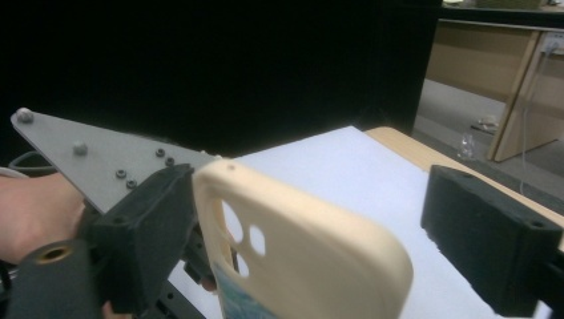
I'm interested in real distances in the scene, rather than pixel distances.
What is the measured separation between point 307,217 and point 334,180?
393 millimetres

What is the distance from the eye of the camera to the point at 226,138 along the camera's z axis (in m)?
1.12

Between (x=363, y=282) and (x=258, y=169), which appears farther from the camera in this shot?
(x=258, y=169)

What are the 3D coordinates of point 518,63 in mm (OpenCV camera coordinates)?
(1127, -462, 1369)

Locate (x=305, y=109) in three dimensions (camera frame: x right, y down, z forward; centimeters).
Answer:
(11.1, -23.9, 137.9)

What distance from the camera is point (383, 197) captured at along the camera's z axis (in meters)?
0.42

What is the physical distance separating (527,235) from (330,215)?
43 millimetres

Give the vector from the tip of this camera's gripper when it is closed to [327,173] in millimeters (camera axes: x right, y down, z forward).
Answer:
(67, 16, 368)

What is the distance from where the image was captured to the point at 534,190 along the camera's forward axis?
1386 millimetres

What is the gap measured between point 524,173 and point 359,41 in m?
1.11

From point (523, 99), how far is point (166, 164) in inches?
70.05

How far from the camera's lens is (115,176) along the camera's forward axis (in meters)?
0.13

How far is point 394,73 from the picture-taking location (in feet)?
4.60

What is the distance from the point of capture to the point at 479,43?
1.50m

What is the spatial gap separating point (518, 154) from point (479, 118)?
50.5cm

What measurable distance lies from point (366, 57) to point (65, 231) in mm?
1516

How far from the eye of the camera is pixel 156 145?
0.15m

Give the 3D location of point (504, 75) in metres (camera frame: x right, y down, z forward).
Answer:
(1.116, -0.425, 1.436)

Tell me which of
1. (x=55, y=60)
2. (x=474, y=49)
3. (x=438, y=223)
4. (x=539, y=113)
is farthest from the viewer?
(x=474, y=49)

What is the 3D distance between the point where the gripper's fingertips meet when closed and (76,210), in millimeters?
133

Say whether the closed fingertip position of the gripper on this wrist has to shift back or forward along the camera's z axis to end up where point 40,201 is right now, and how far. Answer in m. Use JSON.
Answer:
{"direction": "forward", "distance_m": 0.052}

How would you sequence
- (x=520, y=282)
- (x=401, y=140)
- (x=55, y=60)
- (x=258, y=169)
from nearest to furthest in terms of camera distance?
(x=520, y=282) < (x=258, y=169) < (x=401, y=140) < (x=55, y=60)

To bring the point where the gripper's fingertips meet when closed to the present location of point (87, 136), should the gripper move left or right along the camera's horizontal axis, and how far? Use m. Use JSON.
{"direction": "left", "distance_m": 0.101}

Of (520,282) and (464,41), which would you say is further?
(464,41)

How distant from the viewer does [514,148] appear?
62.33 inches

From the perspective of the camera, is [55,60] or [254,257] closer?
[254,257]

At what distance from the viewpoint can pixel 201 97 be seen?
98.4 centimetres
